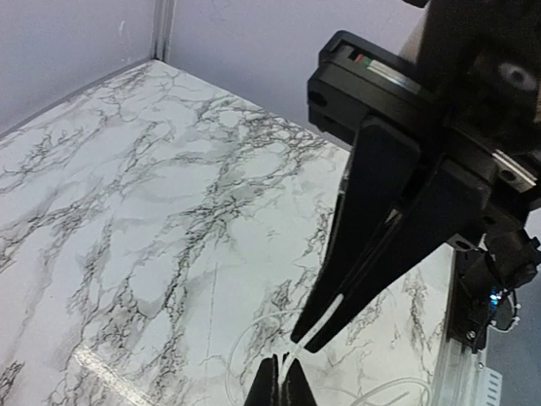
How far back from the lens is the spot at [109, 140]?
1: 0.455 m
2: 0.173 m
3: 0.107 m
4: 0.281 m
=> 1
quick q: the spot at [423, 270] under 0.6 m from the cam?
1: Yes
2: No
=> 1
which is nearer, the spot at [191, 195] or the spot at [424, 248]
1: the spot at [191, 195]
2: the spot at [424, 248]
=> 2
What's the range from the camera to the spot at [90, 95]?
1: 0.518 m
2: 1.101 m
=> 1
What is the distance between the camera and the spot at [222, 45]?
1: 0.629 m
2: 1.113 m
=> 1
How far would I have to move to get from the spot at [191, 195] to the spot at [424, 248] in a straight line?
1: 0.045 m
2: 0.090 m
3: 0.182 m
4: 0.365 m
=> 4
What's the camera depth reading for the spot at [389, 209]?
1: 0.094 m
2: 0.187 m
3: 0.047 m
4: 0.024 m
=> 1
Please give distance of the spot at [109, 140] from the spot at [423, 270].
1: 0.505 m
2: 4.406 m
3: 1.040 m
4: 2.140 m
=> 1
